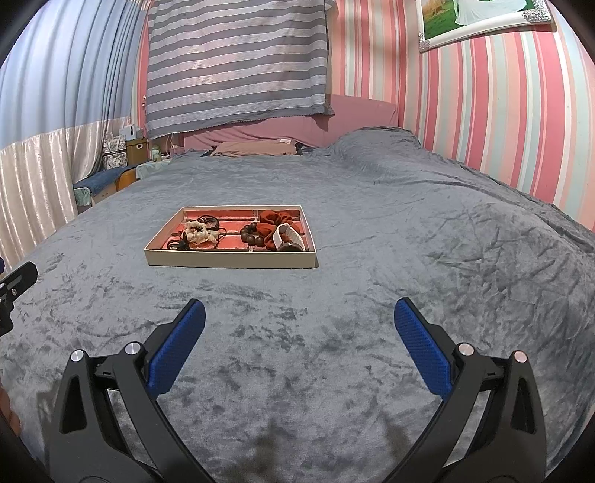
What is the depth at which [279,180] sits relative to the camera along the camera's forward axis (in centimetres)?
97.0

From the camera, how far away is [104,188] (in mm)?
1426

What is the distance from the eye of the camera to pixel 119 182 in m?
1.624

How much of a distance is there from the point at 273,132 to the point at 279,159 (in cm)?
60.6

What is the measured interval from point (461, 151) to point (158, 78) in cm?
259.3

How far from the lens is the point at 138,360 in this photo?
0.188 feet

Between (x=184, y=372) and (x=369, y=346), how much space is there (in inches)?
9.28

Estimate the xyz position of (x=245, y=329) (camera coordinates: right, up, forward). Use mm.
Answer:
(-70, -124, 286)

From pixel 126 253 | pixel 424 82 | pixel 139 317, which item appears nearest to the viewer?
pixel 139 317

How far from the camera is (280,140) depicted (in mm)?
1857

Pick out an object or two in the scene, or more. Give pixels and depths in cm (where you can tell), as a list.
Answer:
- dark wooden bead bracelet (250,235)
- rust-red scrunchie (273,222)
- cream scrunchie (197,232): 45.4 cm
- white band (288,234)
- striped wall (502,112)

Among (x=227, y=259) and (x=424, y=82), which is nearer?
(x=227, y=259)

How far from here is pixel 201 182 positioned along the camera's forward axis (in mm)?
950

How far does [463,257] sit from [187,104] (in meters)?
2.246

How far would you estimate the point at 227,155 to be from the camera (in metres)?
1.608

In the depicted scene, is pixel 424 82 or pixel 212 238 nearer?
pixel 212 238

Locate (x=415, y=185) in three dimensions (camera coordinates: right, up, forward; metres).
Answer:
(0.398, 0.173, 0.686)

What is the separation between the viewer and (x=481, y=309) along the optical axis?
282 mm
